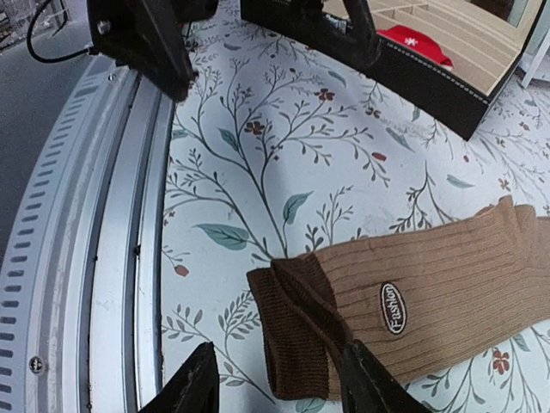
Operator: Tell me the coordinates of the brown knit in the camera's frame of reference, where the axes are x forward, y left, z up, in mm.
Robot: (143, -114, -44)
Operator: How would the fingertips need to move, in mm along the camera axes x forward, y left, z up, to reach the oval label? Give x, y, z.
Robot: (41, -58, -1)
